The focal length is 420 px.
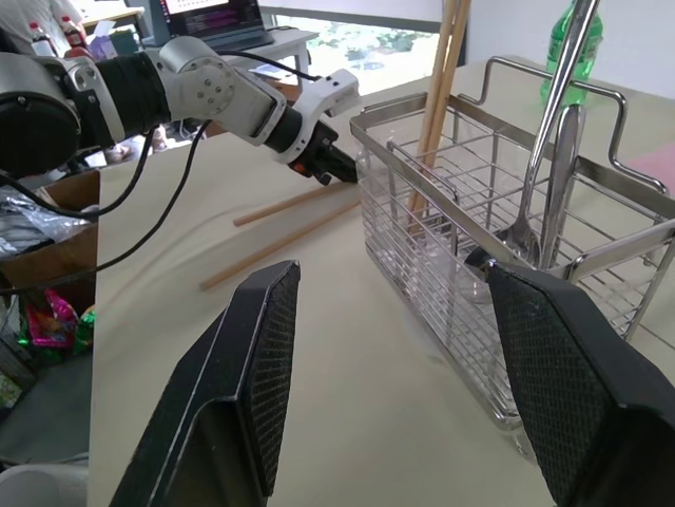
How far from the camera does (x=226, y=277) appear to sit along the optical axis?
1.321 ft

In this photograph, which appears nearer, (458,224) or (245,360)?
(245,360)

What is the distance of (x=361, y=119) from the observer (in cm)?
30.9

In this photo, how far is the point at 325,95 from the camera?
0.430m

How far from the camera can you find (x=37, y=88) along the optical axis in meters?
0.262

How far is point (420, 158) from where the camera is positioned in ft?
1.065

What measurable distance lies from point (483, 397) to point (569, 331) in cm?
22.3

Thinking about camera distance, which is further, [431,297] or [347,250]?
[347,250]

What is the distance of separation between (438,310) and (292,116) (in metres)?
0.245

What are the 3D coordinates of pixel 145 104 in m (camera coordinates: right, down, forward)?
(-0.147, -0.116, 0.324)

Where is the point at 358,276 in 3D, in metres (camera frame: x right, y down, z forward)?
(0.023, 0.021, 0.380)

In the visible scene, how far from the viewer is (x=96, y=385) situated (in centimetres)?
32.7

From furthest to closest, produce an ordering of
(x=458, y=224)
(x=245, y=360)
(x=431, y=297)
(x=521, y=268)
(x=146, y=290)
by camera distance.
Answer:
(x=146, y=290) → (x=431, y=297) → (x=458, y=224) → (x=521, y=268) → (x=245, y=360)

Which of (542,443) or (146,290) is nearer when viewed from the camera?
(542,443)

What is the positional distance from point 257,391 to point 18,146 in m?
0.293

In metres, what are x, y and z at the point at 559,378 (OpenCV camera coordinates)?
(0.037, 0.020, 0.067)

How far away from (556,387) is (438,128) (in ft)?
0.923

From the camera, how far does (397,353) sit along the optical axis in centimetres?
30.9

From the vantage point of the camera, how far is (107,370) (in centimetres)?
33.7

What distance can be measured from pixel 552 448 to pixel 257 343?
0.170ft

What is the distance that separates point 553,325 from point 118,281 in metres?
0.435

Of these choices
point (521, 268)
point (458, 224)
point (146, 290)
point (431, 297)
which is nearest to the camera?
point (521, 268)

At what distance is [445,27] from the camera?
30.6cm
